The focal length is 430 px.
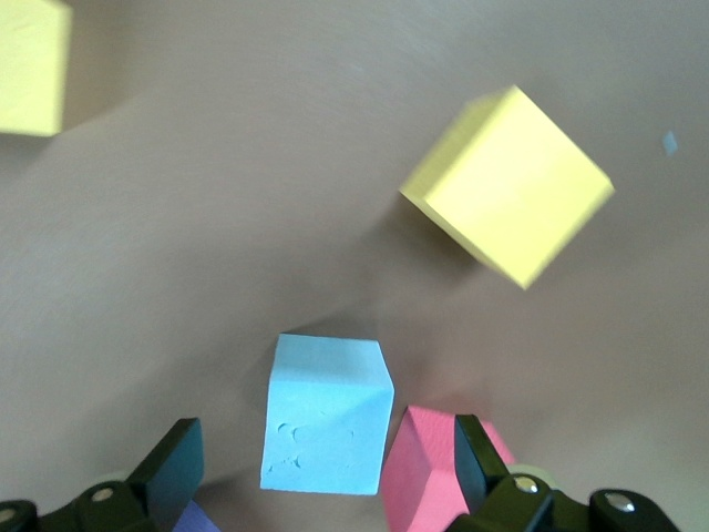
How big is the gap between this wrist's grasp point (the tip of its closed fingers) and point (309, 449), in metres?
0.052

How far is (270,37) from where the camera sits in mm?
216

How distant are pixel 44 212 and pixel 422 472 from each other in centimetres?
24.4

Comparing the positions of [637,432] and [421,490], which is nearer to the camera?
[421,490]

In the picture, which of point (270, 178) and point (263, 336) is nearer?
point (270, 178)

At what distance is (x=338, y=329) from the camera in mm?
256

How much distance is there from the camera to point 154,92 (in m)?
0.217

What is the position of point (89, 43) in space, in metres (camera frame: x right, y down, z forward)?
(-0.132, -0.111, 0.210)

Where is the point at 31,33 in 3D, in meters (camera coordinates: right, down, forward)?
(-0.142, -0.102, 0.186)

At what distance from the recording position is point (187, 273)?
0.789ft

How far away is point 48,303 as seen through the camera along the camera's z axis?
0.238 meters

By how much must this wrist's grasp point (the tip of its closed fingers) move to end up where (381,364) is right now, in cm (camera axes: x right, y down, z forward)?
(2.4, -0.8, 6.5)

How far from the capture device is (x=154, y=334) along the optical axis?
24.7 centimetres

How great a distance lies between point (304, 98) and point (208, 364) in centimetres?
16.1

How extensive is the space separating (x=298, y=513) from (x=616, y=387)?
0.229 meters

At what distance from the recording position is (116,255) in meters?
0.235

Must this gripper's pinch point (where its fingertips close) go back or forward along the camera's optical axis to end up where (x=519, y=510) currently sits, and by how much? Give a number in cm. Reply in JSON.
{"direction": "back", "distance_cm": 6.9}

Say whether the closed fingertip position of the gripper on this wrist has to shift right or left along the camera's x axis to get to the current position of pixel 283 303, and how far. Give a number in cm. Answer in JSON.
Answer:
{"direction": "left", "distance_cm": 3.2}

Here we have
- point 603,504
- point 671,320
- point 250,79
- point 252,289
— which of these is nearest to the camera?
point 603,504

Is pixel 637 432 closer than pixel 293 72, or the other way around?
pixel 293 72

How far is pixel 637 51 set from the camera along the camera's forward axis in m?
0.233

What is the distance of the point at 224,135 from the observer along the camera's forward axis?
0.225 metres

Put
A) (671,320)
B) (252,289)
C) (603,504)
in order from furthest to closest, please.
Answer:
1. (671,320)
2. (252,289)
3. (603,504)

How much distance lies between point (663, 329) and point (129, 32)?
1.166 feet

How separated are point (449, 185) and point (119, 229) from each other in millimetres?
176

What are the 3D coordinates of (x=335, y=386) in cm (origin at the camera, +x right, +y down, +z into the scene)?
(-1.0, 5.5, 20.0)

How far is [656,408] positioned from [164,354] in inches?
12.75
